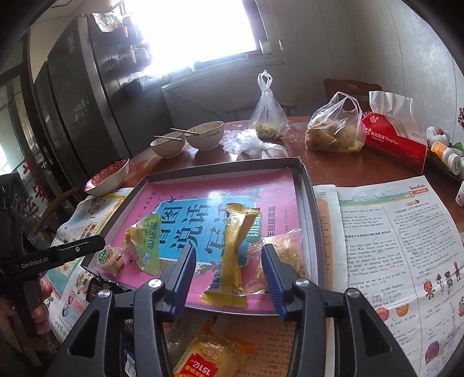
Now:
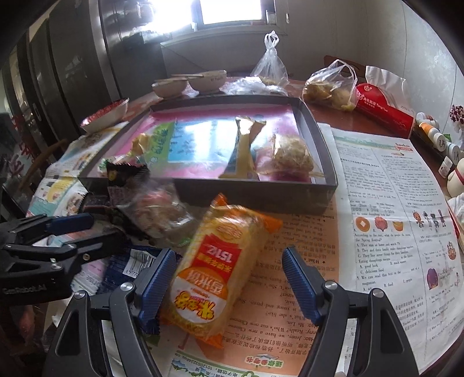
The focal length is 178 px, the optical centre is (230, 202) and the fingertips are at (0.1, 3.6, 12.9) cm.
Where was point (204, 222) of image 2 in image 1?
[191, 345]
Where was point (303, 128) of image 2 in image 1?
[304, 200]
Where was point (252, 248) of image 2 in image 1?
[230, 365]
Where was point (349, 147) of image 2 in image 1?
[357, 213]
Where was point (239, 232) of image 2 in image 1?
[217, 356]
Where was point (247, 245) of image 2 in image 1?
[223, 364]
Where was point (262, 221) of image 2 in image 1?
[239, 347]
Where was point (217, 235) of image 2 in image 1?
[200, 355]
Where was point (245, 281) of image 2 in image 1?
out of view
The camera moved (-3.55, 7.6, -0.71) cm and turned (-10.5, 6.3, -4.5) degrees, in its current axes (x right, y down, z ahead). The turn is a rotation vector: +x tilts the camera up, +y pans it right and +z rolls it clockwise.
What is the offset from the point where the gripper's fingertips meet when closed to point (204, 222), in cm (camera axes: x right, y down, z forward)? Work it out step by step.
In image 1: (191, 345)
Lens distortion: too large to triangulate
Estimated depth ≈ 13.4 cm
Right of the camera = (x - centre x) × depth / focal length = (204 - 230) × 13.4 / 178 = -2.0 cm
Down from the camera = (y - centre y) × depth / focal length = (222 - 202) × 13.4 / 178 = 1.5 cm
From the fingertips = (right, down, depth) - fingertips = (-2.0, 1.5, 13.4) - (0.1, 3.6, 12.9) = (-2.1, -2.1, 0.5) cm
If I closed now, would that point be between the fingertips? no
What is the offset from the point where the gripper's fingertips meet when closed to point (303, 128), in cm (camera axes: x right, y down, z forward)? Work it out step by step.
In image 1: (304, 200)
Lens distortion: too large to triangulate
Estimated depth ≈ 22.8 cm
Right of the camera ≈ 10.7 cm
Down from the camera ≈ -10.8 cm
From the fingertips = (right, down, depth) - fingertips = (10.7, -10.8, 22.8) - (0.1, 3.6, 12.9) = (10.6, -14.4, 9.9) cm
If I closed now, would that point be between the fingertips? no
